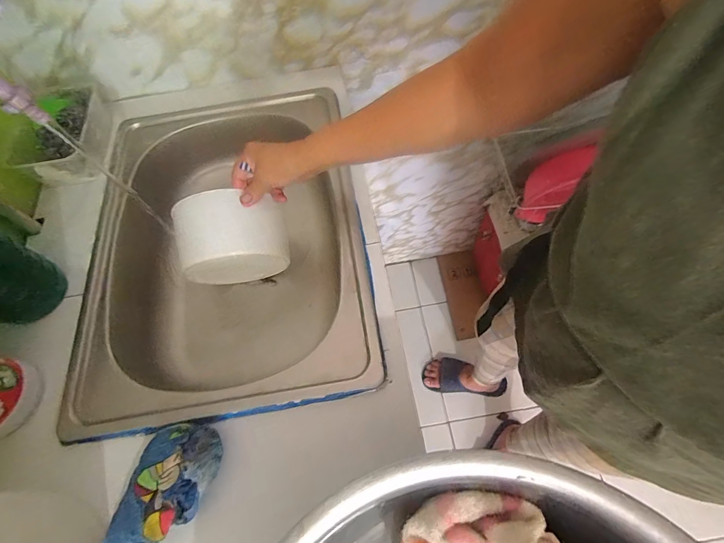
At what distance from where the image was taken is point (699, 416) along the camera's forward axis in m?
0.22

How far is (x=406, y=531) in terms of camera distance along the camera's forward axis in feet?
0.96

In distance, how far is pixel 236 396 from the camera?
0.41 m

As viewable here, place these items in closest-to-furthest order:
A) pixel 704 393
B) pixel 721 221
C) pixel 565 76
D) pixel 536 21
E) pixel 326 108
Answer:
pixel 721 221, pixel 704 393, pixel 536 21, pixel 565 76, pixel 326 108

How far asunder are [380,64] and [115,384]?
67.3 centimetres

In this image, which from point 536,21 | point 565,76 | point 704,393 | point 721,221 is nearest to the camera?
point 721,221

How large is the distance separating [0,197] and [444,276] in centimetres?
117.9

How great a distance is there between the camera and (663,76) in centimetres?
16.5

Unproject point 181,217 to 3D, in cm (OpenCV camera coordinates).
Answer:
(-25.0, -7.5, 49.8)

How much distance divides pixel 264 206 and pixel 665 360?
462 millimetres

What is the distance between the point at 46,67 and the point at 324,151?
1.723ft

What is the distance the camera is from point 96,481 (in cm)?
39.4

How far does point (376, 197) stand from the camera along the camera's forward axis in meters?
1.02

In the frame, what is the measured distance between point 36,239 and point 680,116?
2.444ft

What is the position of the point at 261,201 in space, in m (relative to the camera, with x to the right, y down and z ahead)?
(-0.143, -0.099, 0.512)

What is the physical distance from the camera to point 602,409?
36.4cm

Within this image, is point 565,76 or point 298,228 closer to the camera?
point 565,76

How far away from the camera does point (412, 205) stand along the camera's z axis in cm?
109.2

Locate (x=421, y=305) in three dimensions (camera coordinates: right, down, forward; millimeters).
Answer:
(220, 126, 1321)

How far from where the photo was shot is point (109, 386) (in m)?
0.43

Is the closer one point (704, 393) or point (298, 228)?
point (704, 393)

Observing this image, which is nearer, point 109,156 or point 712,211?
point 712,211

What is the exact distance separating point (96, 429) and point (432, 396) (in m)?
0.96
